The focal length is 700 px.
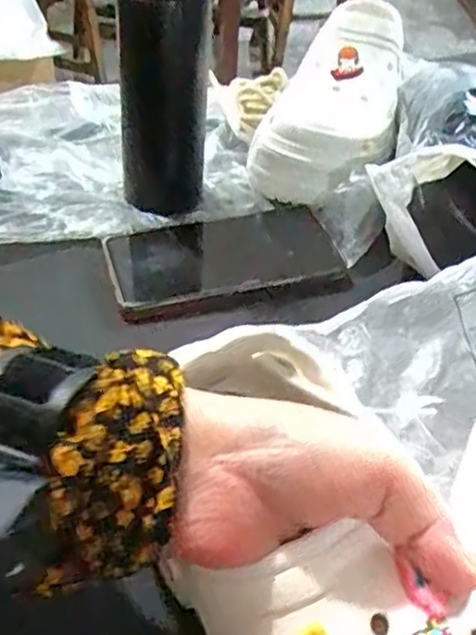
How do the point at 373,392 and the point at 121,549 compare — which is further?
the point at 373,392

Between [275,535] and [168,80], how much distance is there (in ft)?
1.120

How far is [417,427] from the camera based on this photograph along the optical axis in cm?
40.3

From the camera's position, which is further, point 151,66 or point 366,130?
point 366,130

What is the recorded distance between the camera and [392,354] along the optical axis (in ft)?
1.377

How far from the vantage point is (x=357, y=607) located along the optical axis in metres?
0.234

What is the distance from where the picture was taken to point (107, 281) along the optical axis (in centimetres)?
49.1

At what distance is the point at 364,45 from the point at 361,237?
0.157m

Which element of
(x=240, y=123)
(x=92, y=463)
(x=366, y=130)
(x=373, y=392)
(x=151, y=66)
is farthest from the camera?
(x=240, y=123)

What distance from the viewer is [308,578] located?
0.234 metres

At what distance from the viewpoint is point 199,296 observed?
0.475 metres

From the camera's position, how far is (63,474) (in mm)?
224

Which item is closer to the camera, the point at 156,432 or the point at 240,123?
the point at 156,432

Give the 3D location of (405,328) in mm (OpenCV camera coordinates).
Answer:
(101, 6, 424)

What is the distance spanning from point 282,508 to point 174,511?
3.6 cm

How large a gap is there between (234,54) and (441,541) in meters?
2.584

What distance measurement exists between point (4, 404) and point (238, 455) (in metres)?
0.083

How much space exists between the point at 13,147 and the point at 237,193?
18.5 centimetres

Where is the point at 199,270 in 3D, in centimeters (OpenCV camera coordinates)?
(-2.8, -3.4, 51.2)

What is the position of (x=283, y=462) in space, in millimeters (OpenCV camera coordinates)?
(15, 47, 229)

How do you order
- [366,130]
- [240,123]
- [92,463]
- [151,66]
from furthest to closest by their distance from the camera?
[240,123], [366,130], [151,66], [92,463]

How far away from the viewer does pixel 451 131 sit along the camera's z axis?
0.481 metres

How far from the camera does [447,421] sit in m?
0.406
